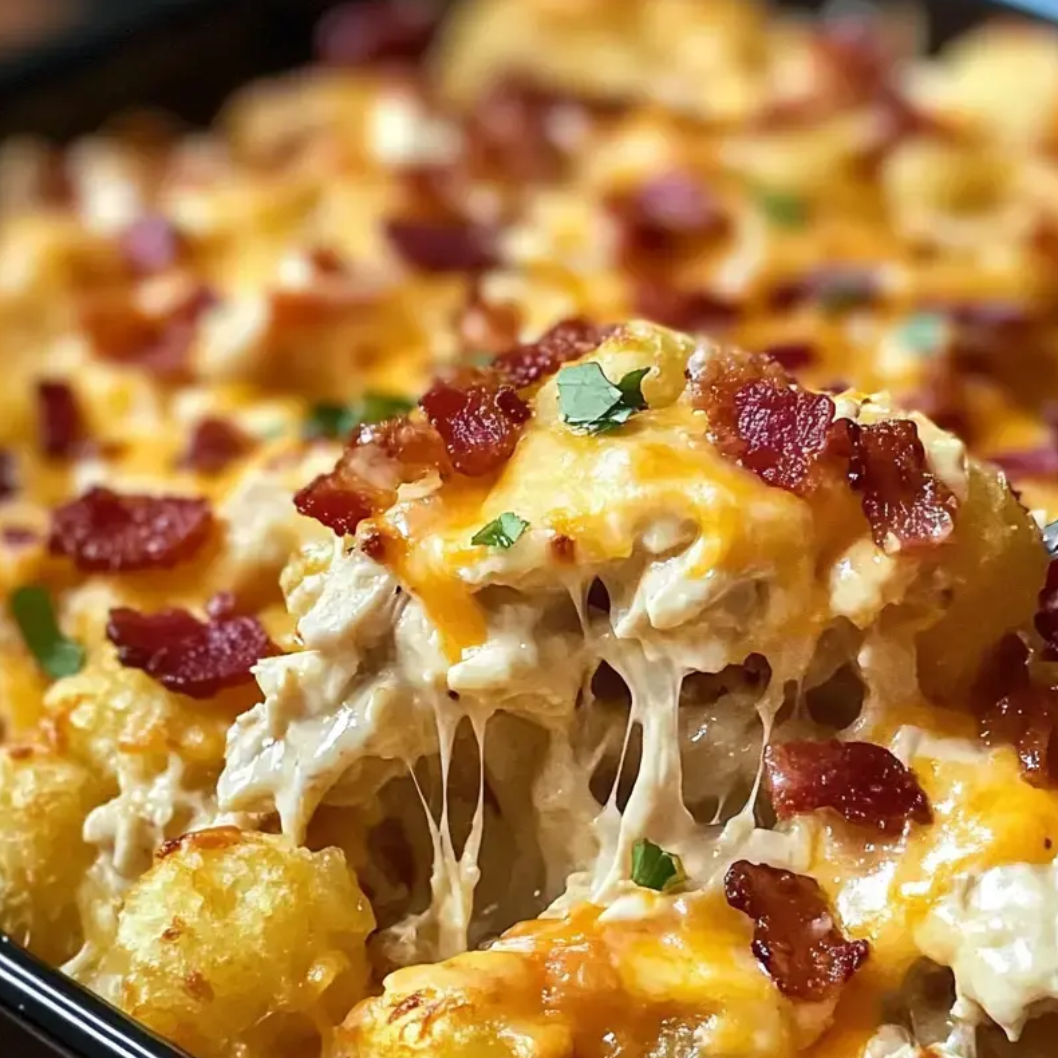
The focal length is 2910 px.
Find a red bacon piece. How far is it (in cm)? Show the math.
Pixel: (190, 648)
Opposite edges: (107, 636), (275, 652)
Apparent span = √((275 - 107)² + (652 - 636)²) = 169 px
True span ≈ 2.0 cm
Distance from the camera = focal length × true span / apparent span = 2910 × 2.0 / 169 = 34.4 cm
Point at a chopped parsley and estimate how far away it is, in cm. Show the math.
Pixel: (352, 415)
Opposite edges: (303, 427), (414, 402)
Apparent span = √((414 - 303)² + (427 - 402)²) = 114 px
True span ≈ 1.6 cm
Distance from the camera = focal length × true span / apparent span = 2910 × 1.6 / 114 = 40.8 cm
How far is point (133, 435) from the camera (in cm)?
42.3
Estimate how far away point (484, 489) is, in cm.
31.7
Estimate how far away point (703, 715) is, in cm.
32.3
